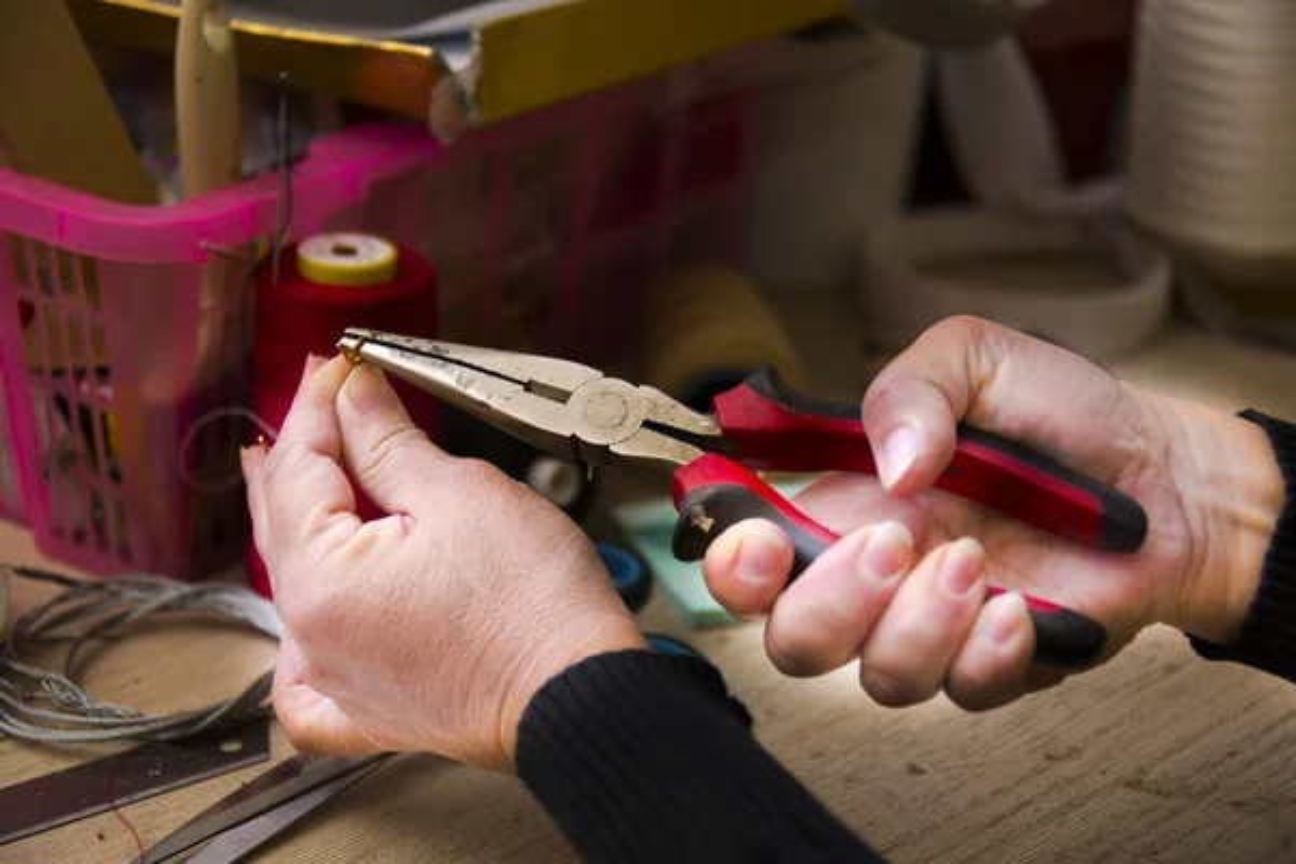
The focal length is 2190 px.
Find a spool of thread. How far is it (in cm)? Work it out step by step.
Position in the image: (325, 314)
Edge pixels: (251, 586), (368, 236)
Size in the image = sqrt((368 - 251)^2 + (586 - 236)^2) = 369 px
Real size ≈ 10.5 cm
Depth = focal length * real size / size in the image = 2190 * 10.5 / 369 = 62.3 cm
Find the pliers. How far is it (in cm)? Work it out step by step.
Position in the image: (752, 446)
Edge pixels: (344, 348), (1135, 549)
Size in the image = sqrt((1135 - 344)^2 + (549 - 348)^2) = 816 px
Real size ≈ 19.9 cm
Depth = focal length * real size / size in the image = 2190 * 19.9 / 816 = 53.4 cm
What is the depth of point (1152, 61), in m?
0.836
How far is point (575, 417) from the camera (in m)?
0.536
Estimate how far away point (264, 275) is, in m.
0.631
